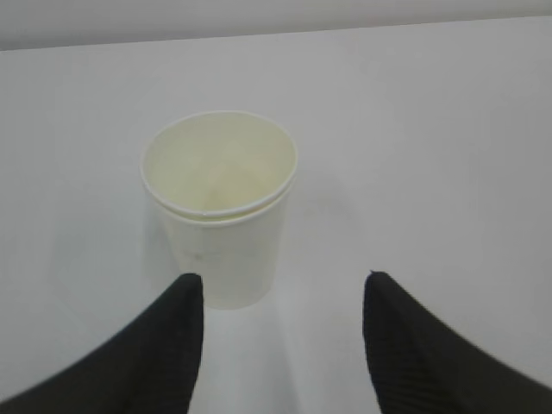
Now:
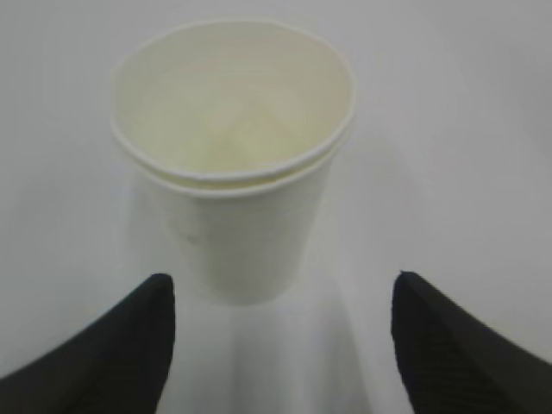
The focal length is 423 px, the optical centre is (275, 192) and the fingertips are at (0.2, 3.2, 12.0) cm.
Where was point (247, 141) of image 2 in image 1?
[227, 187]
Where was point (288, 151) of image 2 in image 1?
[256, 192]
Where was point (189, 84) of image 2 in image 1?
[189, 152]
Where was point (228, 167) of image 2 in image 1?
[215, 207]
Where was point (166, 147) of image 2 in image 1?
[175, 194]
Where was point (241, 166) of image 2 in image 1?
[224, 205]
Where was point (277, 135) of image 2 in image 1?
[248, 183]
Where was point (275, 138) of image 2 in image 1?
[247, 184]
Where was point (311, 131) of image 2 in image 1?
[269, 179]
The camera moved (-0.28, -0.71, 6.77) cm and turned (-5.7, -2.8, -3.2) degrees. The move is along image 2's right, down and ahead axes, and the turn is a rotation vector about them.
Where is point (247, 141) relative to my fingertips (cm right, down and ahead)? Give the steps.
Same point in image 1: (227, 187)
Lens distortion: small
Corrected for the turn = (227, 187) rotated by (5.7, 2.8, 3.2) degrees = (249, 143)
Disparity in x = 249 - 247 = 2 px, too small to triangulate
Estimated depth ≈ 17.2 cm
Right of the camera = (x - centre x) × depth / focal length = (247 - 275) × 17.2 / 423 = -1.1 cm
Down from the camera = (y - centre y) × depth / focal length = (141 - 192) × 17.2 / 423 = -2.1 cm
From the fingertips = (right, down, depth) - fingertips = (-1.1, -2.1, 17.2) - (0.2, 3.2, 12.0) = (-1.3, -5.3, 5.2) cm
Between the fingers? no
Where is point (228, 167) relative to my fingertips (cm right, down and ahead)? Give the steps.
Same point in image 1: (215, 207)
Lens distortion: small
Corrected for the turn = (215, 207) rotated by (5.7, 2.8, 3.2) degrees = (236, 162)
Disparity in x = 236 - 228 = 8 px, too small to triangulate
Estimated depth ≈ 17.7 cm
Right of the camera = (x - centre x) × depth / focal length = (228 - 275) × 17.7 / 423 = -2.0 cm
Down from the camera = (y - centre y) × depth / focal length = (167 - 192) × 17.7 / 423 = -1.0 cm
From the fingertips = (right, down, depth) - fingertips = (-2.0, -1.0, 17.7) - (0.2, 3.2, 12.0) = (-2.2, -4.2, 5.7) cm
Between the fingers? no
